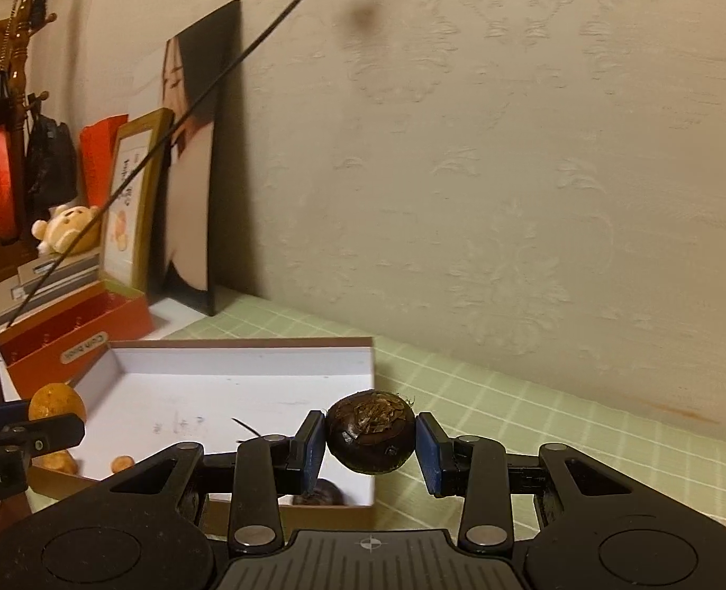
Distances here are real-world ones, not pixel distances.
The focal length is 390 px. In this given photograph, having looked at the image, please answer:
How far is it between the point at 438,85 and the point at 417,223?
6.12 inches

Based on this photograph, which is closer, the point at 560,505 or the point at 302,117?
the point at 560,505

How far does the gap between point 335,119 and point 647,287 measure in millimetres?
391

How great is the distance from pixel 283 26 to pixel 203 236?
0.32m

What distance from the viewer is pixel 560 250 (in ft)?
1.15

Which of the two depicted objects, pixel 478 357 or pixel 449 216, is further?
pixel 478 357

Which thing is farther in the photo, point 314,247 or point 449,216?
point 314,247

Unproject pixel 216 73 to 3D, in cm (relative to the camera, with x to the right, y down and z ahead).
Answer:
(-21.6, -33.3, 49.5)

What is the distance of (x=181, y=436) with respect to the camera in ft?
1.07

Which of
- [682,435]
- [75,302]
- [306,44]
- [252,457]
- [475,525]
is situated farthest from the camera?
[75,302]

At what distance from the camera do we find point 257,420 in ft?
1.16

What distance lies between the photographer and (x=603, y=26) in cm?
24.4

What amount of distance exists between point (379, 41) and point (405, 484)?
17.47 inches

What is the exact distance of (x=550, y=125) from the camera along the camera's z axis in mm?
315

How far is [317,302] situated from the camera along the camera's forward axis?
0.57 m

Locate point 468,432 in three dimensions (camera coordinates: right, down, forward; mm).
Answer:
(93, 121, 328)

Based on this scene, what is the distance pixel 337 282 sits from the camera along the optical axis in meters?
0.54

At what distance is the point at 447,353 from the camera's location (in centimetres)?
46.9

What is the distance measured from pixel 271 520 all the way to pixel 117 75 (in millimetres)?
1122

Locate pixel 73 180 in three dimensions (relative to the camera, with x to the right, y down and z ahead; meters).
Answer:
(-0.967, -0.406, 1.031)

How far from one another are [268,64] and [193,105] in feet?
0.57

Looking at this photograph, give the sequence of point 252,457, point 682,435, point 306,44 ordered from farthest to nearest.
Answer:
point 306,44, point 682,435, point 252,457

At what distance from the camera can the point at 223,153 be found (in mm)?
593
